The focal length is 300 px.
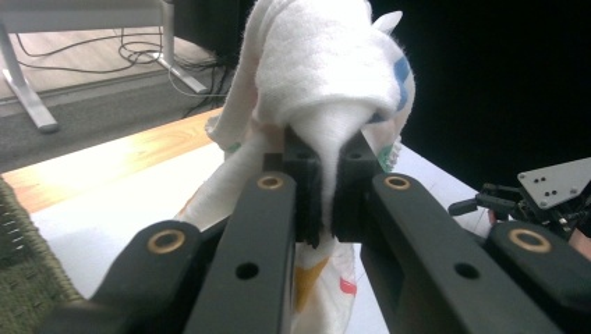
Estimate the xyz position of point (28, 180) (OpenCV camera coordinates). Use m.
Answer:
(-0.334, 0.016, 0.376)

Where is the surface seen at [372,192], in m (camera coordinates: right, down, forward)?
(0.020, 0.007, 0.079)

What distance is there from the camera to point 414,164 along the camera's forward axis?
23.50 inches

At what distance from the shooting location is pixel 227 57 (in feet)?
6.924

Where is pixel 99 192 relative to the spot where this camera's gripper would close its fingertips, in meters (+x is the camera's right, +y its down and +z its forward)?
(-0.243, 0.036, 0.258)

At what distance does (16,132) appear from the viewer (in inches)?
48.48

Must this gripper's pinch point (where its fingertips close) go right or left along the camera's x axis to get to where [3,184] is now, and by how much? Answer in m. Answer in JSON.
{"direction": "left", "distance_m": 0.213}

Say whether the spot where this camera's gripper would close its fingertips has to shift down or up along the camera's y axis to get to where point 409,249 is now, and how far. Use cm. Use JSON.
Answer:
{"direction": "down", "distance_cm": 2.1}

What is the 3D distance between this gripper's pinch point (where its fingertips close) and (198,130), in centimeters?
46.9

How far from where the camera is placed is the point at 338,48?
9.5 cm

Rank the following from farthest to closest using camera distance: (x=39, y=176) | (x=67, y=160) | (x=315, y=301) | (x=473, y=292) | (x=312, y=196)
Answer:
(x=67, y=160) → (x=39, y=176) → (x=315, y=301) → (x=312, y=196) → (x=473, y=292)

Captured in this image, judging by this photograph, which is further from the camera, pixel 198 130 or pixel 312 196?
pixel 198 130

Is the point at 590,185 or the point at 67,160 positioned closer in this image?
the point at 590,185

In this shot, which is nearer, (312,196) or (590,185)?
(312,196)

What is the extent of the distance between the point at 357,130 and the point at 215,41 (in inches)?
86.64

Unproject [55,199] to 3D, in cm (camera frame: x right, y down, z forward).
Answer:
(-29.1, 3.9, 36.3)

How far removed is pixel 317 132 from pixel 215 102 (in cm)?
183.1

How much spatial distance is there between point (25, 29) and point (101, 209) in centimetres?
142.6

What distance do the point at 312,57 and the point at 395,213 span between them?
0.055m

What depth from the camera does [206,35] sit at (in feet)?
6.715

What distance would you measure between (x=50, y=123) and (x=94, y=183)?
3.950ft

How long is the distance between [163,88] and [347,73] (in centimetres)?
191.3

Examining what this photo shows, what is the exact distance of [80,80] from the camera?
5.313ft

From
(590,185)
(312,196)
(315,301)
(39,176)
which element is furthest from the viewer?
(39,176)

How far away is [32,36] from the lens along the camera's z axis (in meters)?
1.789

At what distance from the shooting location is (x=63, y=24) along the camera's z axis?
1.352 meters

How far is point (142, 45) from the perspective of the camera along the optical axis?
2.099 metres
